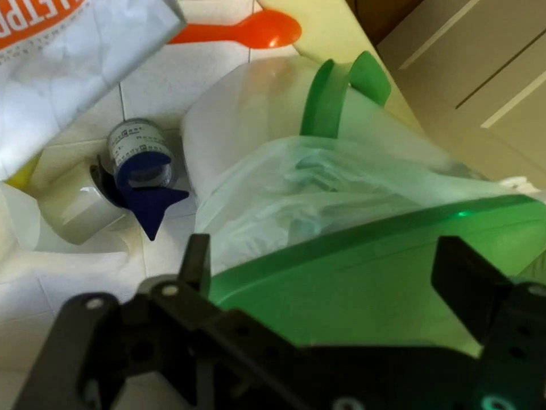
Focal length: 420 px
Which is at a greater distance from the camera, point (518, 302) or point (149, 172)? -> Point (149, 172)
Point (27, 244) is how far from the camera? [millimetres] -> 283 mm
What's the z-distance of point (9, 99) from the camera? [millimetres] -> 140 mm
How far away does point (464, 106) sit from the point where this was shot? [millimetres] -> 1185 mm
